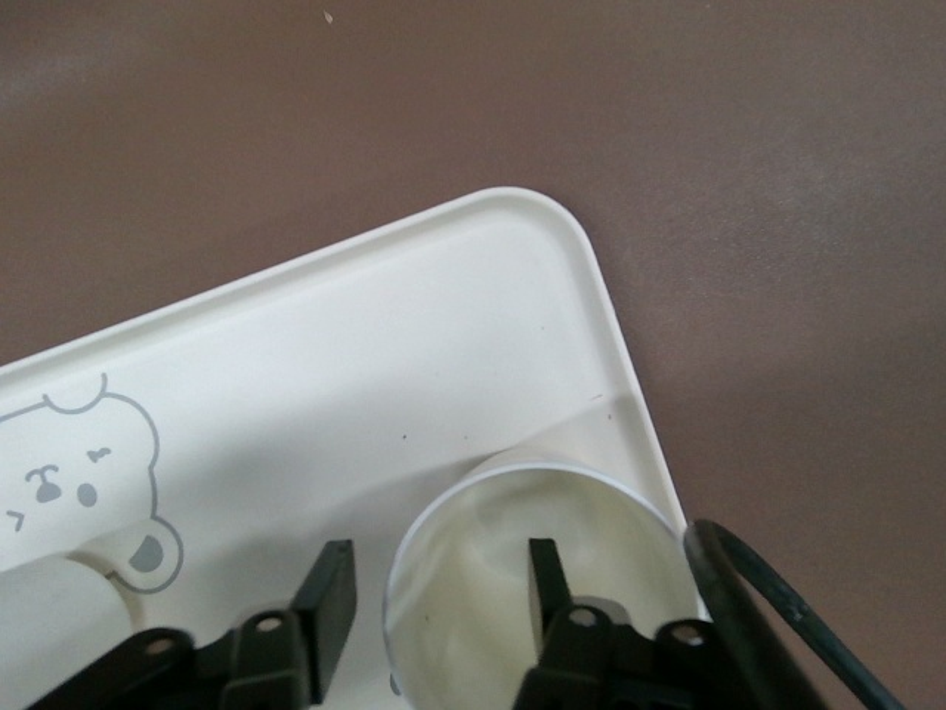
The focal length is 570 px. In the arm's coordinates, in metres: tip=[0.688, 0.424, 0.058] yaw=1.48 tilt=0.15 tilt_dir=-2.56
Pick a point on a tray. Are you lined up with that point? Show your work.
Tray: pixel (287, 410)
Spot straight below the gripper: (456, 524)
Offset right in the picture ≈ -0.068 m
Offset up in the picture ≈ 0.040 m
Picture right, in the arm's axes = (cos(yaw), sin(yaw)) = (cos(1.48), sin(1.48)) = (0.091, 0.996)
Picture up, in the arm's axes = (-sin(yaw), cos(yaw)) = (-0.996, 0.091)
Move = offset right × picture right + offset up × picture up = -0.068 × (0.091, 0.996) + 0.040 × (-0.996, 0.091) = (-0.046, -0.064) m
Goal = tip + move = (0.688, 0.424) + (-0.046, -0.064) = (0.642, 0.360) m
Length of the move = √((-0.046)² + (-0.064)²) = 0.079 m
Lined up (within 0.02 m)? 0.079 ≥ 0.02, so no
